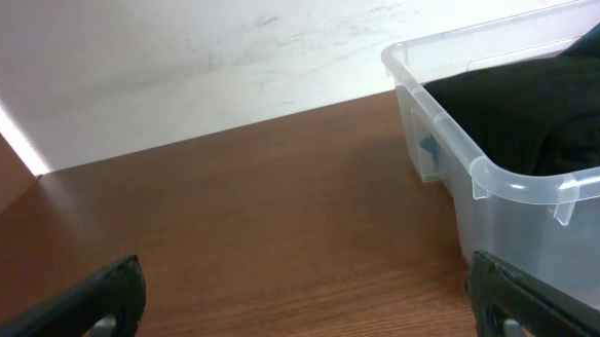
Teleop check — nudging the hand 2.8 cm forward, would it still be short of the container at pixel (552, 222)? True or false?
true

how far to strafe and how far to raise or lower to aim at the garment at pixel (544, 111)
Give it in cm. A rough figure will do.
right 15 and up 1

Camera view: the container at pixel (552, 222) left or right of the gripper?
right

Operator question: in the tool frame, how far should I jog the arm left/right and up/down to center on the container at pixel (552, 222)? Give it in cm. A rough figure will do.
right 12 and down 3

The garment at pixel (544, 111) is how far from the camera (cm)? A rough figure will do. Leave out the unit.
20

